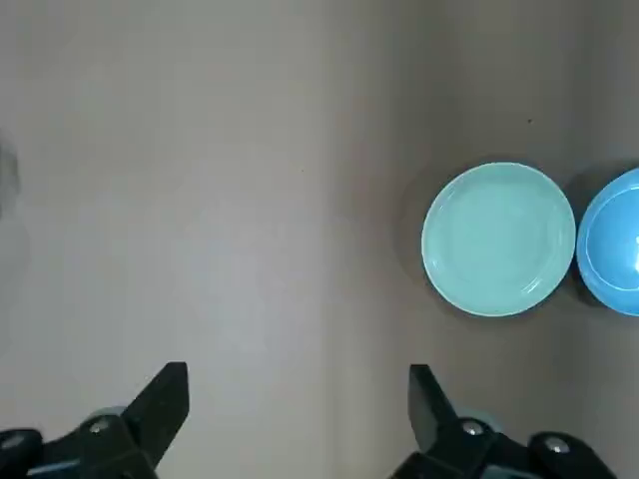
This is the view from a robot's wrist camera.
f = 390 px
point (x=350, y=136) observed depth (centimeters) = 50
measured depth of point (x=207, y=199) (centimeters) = 51
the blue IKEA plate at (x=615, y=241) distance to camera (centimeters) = 51
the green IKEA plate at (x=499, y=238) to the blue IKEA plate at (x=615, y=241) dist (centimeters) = 15
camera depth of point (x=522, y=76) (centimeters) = 49
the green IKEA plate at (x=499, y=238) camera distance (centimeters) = 51
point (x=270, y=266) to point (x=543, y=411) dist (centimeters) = 44
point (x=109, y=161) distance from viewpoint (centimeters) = 50
